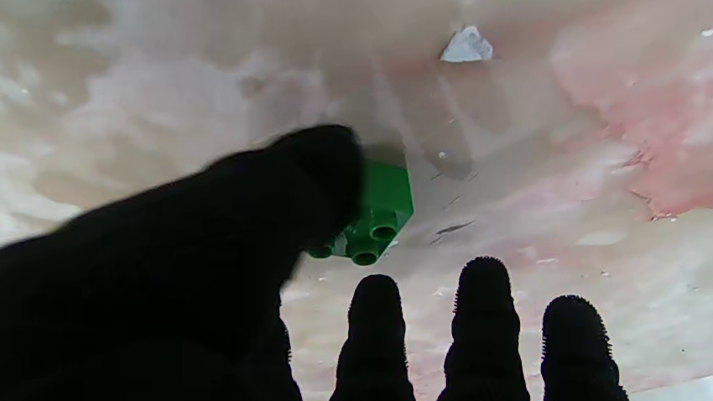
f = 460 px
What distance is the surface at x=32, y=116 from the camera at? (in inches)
5.2 inches.

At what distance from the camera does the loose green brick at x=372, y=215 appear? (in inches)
5.9 inches.

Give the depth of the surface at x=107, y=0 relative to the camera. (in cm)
10.7 centimeters.

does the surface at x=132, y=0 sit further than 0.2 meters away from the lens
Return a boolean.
False

